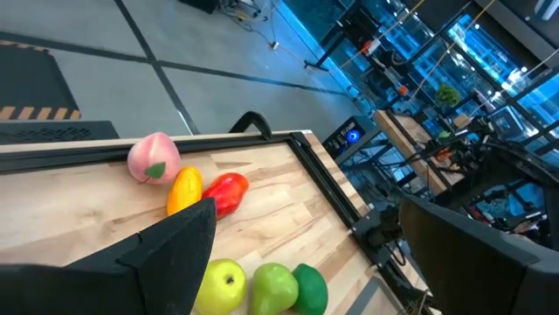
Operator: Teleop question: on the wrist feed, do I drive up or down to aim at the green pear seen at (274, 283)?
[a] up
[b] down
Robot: b
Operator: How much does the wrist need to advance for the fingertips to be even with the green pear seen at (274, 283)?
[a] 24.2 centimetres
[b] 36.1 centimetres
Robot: a
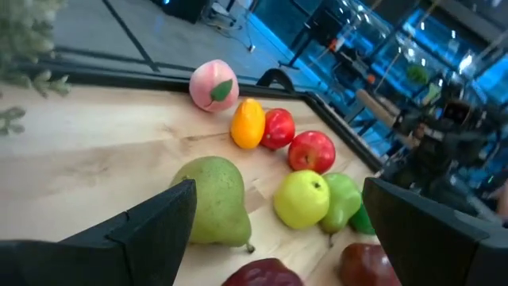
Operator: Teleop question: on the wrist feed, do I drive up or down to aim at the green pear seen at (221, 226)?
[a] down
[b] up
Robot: a
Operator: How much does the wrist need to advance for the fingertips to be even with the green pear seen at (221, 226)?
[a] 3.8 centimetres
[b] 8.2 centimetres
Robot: b
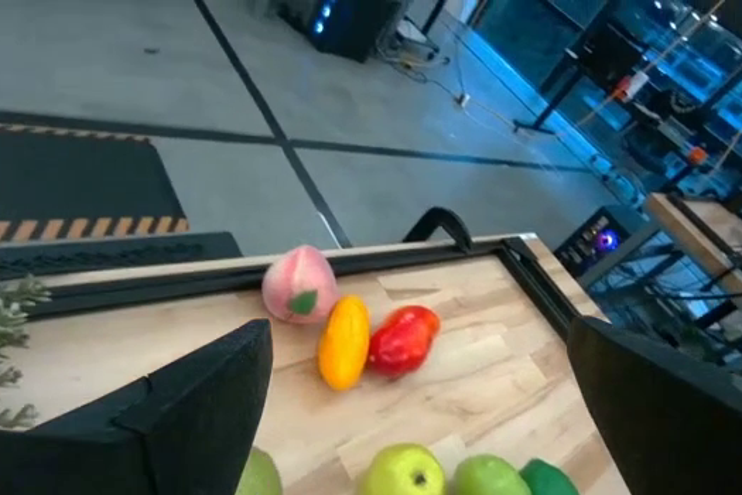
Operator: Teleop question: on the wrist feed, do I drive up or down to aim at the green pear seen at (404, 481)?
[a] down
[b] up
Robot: a
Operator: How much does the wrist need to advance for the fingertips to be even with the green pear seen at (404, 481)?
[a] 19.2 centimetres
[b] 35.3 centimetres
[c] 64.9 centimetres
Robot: a
